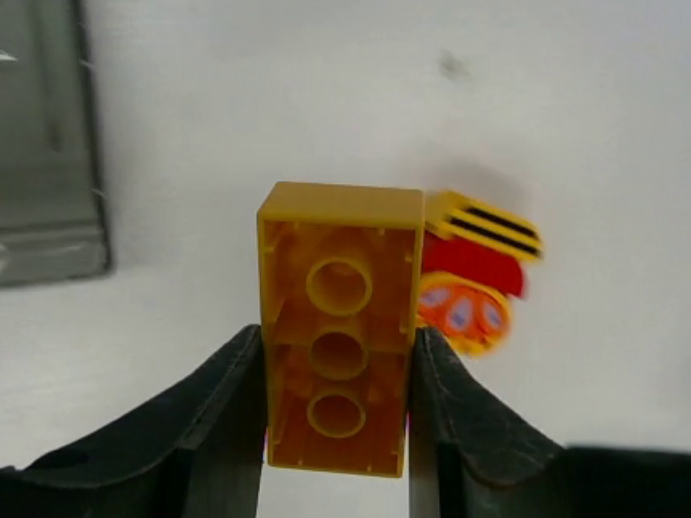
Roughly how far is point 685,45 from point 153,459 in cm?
38.1

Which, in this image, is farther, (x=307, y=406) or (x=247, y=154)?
(x=247, y=154)

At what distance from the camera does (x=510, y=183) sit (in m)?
0.344

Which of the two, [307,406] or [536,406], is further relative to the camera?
[536,406]

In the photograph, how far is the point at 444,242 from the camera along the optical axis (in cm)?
30.8

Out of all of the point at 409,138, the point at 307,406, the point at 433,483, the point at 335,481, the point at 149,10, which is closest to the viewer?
the point at 433,483

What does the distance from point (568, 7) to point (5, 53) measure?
271mm

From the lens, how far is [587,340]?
38.6cm

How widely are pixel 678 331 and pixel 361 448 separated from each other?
34.2cm

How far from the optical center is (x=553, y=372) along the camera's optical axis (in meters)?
0.385

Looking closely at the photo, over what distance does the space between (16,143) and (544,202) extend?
268 millimetres

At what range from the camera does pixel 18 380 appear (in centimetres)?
29.9

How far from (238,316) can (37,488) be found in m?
0.280

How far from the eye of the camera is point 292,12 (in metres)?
0.291

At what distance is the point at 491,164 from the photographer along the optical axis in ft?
1.108

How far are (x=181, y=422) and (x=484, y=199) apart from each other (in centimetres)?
27.8

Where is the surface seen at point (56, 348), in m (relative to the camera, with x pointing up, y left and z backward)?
(-0.043, 0.138, -0.300)

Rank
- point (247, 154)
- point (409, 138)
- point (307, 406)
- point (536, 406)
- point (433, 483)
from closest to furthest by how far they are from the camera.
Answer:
point (433, 483)
point (307, 406)
point (247, 154)
point (409, 138)
point (536, 406)

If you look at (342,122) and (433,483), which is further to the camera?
(342,122)

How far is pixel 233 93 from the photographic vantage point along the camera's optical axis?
29.3 cm

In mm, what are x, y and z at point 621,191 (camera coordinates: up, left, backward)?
(40, -162, -365)

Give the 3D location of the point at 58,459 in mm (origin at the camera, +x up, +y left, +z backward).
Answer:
(-24, 34, -73)

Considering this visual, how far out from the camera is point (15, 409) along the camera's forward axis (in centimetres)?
30.2
